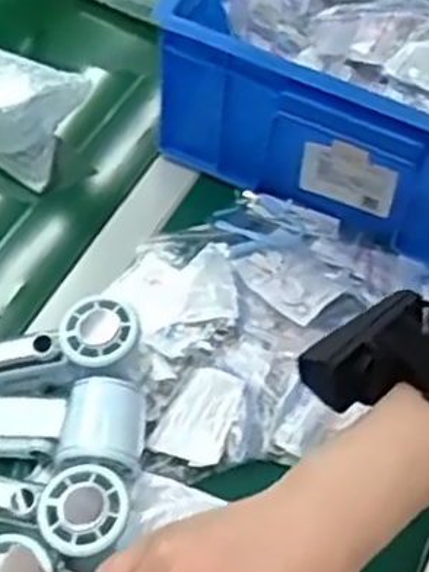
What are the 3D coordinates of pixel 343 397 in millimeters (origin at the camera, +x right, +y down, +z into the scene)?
(64, 55, 436)

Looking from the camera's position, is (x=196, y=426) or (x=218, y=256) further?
(x=218, y=256)

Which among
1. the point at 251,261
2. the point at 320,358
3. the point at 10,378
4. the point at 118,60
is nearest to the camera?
the point at 320,358

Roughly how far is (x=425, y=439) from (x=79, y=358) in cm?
29.3

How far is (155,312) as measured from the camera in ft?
2.250

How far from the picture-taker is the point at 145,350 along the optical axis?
0.676m

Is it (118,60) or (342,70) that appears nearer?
(342,70)

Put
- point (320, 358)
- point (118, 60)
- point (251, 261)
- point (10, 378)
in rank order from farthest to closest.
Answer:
point (118, 60) > point (251, 261) > point (10, 378) > point (320, 358)

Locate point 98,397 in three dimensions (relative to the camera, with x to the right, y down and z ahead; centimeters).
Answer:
(-8.0, 7.6, 60.7)

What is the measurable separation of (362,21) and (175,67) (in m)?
0.189

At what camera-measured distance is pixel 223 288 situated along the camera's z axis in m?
0.693

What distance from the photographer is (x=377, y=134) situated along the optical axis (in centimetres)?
63.7

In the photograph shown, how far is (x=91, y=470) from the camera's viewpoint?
22.48 inches

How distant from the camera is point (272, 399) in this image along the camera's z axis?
2.169 ft

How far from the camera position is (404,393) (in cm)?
40.7

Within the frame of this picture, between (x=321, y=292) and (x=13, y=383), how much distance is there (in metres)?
0.246

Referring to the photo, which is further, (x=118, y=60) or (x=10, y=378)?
(x=118, y=60)

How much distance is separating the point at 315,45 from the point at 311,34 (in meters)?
0.020

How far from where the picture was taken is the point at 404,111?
2.004 ft

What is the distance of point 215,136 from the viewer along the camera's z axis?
0.739 meters

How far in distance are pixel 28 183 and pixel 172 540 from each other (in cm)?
46.5

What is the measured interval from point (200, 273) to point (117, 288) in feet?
0.225

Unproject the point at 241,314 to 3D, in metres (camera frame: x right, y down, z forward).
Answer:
(0.021, 0.022, 0.682)
